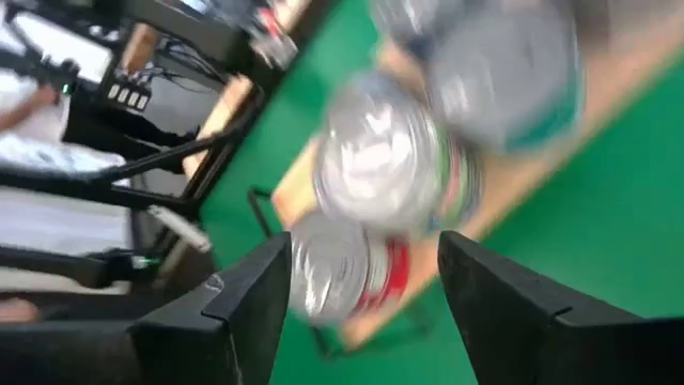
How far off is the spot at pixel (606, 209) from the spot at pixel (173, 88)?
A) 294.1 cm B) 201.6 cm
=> B
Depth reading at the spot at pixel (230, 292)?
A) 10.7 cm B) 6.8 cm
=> B
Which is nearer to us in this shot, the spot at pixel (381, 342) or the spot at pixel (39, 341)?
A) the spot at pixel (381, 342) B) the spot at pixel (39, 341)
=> B
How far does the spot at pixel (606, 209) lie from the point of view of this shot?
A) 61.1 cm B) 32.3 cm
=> B
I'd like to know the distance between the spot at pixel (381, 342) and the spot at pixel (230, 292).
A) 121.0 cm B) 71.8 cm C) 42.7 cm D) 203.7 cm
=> C
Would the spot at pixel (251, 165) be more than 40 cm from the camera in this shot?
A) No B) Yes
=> B
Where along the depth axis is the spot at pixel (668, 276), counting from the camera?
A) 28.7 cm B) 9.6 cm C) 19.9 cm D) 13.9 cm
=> A
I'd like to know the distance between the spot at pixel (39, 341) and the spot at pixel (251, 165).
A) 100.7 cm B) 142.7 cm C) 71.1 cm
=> C
